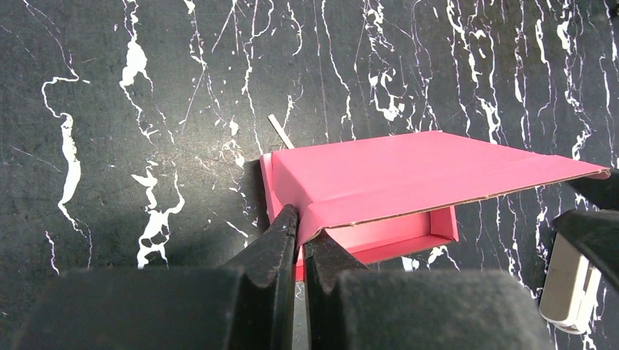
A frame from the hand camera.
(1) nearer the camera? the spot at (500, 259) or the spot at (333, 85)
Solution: spot at (333, 85)
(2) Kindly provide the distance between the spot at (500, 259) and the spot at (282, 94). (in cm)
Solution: 26.7
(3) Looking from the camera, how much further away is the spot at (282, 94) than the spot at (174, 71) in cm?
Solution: 2.9
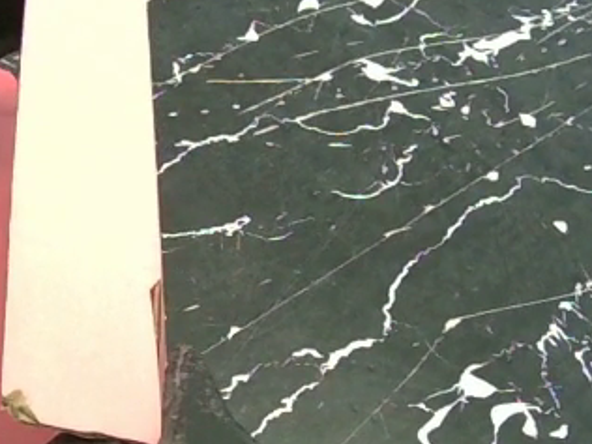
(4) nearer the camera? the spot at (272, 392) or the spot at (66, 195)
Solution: spot at (66, 195)
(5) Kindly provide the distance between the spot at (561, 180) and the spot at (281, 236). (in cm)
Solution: 10.5
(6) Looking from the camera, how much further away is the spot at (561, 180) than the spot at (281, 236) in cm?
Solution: 4.8
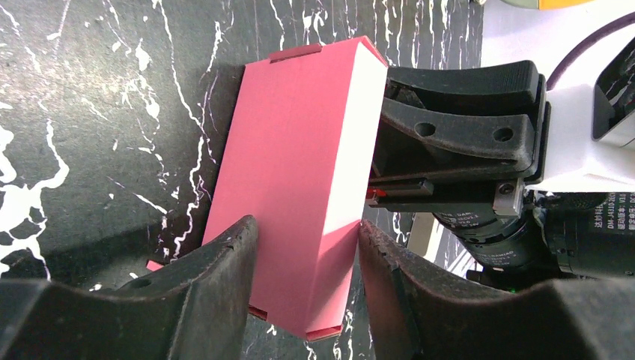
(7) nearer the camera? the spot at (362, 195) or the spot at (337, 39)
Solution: spot at (362, 195)
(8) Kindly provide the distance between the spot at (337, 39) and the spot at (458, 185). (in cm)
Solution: 15.4
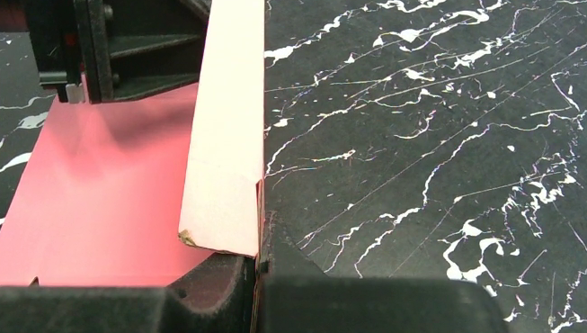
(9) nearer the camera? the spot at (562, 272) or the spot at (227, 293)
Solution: spot at (227, 293)
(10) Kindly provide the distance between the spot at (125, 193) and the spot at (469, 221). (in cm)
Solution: 18.5
